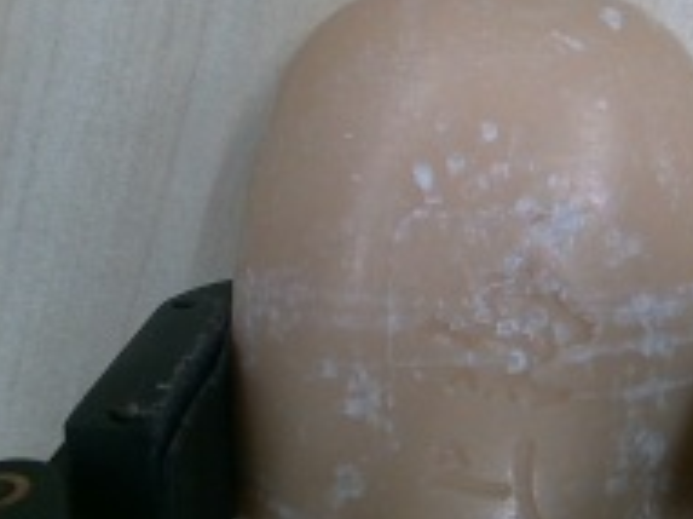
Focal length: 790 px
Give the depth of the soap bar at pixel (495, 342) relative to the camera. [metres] around 0.070 metres
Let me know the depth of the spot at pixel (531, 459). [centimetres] around 7.0 centimetres
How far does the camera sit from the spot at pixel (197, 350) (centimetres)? around 7.8 centimetres
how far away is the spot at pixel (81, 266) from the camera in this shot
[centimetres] around 10.8 centimetres
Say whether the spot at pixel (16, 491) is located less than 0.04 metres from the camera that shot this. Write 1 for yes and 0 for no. 0
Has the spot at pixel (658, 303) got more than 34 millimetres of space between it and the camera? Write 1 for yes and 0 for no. 1
